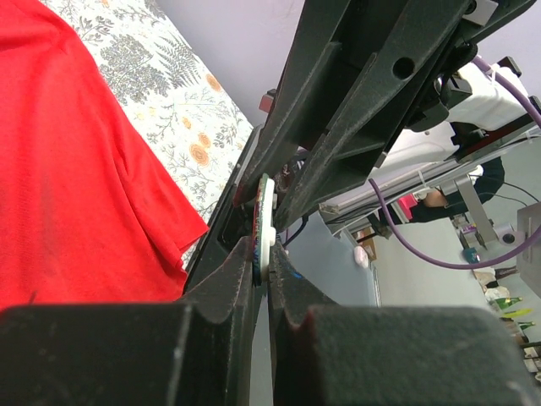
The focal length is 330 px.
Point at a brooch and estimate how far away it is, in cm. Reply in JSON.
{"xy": [264, 216], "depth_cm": 11.3}
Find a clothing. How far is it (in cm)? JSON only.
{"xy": [68, 169], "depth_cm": 31.4}
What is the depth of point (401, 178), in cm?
72.1
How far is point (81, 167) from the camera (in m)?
0.33
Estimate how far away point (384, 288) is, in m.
2.57
